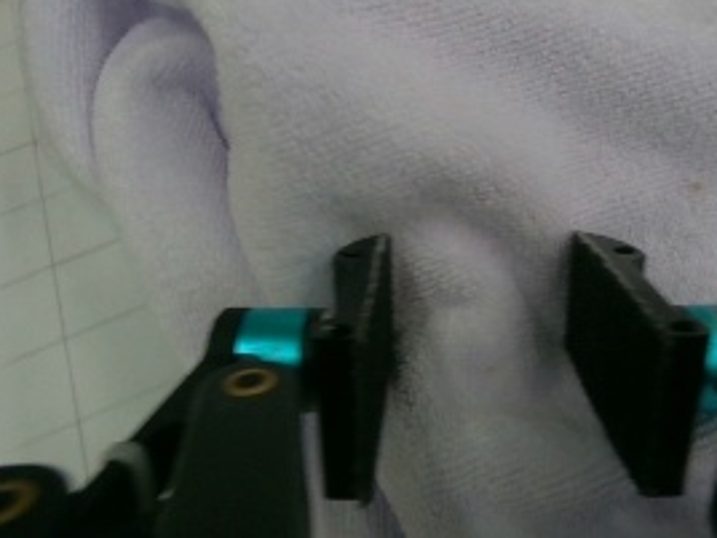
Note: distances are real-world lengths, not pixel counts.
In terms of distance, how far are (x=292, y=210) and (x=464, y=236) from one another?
3.2cm

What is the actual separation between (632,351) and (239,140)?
0.08 meters

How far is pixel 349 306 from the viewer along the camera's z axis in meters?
0.08

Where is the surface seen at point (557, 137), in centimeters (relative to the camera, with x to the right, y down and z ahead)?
(3.9, -2.6, 11.1)

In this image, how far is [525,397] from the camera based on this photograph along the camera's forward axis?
0.326 ft

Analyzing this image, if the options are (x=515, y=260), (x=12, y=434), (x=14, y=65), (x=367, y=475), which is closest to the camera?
(x=367, y=475)

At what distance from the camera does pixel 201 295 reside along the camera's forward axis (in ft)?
0.36

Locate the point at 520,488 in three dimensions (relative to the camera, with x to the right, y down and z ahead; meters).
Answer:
(0.031, 0.042, 0.108)

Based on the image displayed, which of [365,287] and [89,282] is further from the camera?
[89,282]

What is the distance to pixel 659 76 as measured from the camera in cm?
11.5

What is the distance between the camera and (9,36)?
0.18 meters

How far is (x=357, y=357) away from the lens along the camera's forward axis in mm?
74

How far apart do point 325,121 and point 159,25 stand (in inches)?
2.94

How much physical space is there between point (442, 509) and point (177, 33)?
0.411 feet

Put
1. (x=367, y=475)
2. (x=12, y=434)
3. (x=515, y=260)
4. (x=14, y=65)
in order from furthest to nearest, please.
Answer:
(x=14, y=65)
(x=12, y=434)
(x=515, y=260)
(x=367, y=475)

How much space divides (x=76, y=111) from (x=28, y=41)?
1.01 inches

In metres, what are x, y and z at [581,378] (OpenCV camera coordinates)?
(0.037, 0.018, 0.093)

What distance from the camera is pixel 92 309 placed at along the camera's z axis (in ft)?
0.45

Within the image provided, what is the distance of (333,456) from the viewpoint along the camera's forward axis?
7.7 centimetres

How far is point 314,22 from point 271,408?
0.08 m

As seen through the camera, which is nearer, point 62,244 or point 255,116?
point 255,116

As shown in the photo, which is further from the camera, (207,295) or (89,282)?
(89,282)

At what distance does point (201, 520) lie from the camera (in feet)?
0.17
